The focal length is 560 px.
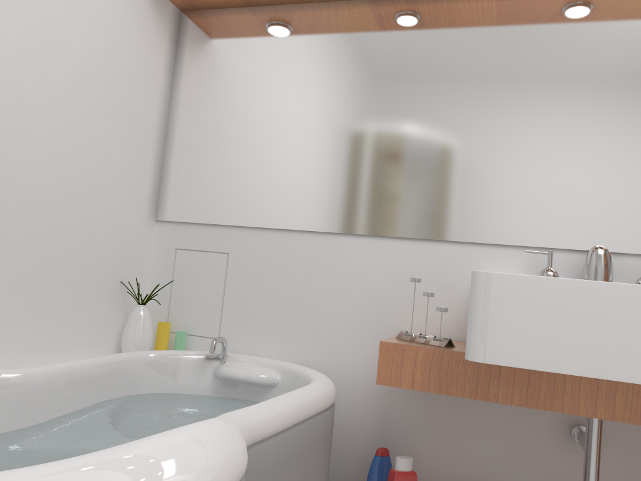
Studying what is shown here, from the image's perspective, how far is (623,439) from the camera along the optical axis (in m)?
1.69

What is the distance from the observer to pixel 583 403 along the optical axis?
141 cm

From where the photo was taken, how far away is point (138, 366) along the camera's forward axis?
1.82 meters

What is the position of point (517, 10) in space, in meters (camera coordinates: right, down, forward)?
(0.68, -0.79, 1.91)

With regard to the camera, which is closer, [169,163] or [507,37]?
[507,37]

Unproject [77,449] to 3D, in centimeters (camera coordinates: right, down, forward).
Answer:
(-54, 47, 125)

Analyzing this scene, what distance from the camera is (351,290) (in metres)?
1.99

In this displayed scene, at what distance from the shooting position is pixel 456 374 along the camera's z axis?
1.51 m

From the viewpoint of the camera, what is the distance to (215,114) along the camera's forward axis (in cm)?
223

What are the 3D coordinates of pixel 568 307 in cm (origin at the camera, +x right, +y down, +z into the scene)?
(57, 15, 127)

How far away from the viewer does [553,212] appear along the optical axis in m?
1.81

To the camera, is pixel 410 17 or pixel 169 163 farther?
pixel 169 163

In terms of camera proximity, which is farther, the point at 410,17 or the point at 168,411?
the point at 410,17

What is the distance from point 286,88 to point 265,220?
0.52 m

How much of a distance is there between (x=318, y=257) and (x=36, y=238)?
3.05ft

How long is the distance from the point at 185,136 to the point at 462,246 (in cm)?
118

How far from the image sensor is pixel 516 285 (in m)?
1.31

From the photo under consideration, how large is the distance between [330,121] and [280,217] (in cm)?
41

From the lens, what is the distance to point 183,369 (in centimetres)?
193

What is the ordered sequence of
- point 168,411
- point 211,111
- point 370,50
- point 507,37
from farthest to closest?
point 211,111
point 370,50
point 507,37
point 168,411

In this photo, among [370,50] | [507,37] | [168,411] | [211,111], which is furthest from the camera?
[211,111]

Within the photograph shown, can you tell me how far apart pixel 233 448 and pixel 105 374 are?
102cm

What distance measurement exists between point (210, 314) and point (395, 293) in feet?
2.39
